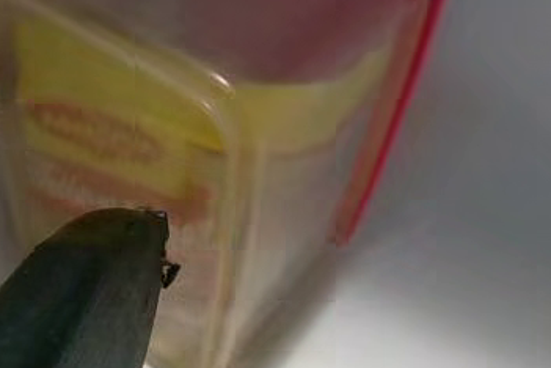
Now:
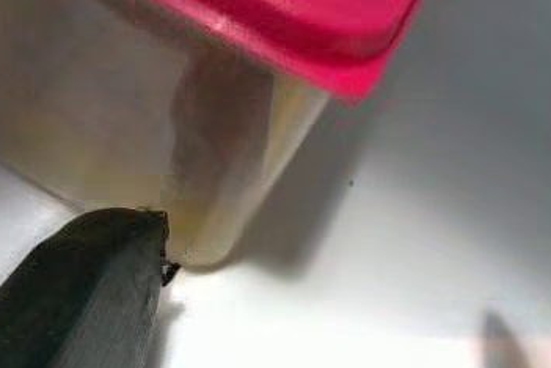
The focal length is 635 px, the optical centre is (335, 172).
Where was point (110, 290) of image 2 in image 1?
on the gripper
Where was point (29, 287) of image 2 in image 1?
on the gripper
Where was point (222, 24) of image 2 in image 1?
moved
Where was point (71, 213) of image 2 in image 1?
hidden
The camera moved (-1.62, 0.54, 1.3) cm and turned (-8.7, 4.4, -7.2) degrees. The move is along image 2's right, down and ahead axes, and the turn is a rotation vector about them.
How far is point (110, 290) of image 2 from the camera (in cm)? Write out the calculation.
Same point in image 1: it moves with the camera, so can't triangulate
Depth by eye: about 7.5 cm
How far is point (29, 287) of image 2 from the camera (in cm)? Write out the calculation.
Same point in image 1: it moves with the camera, so can't triangulate
Depth by eye: about 6.7 cm
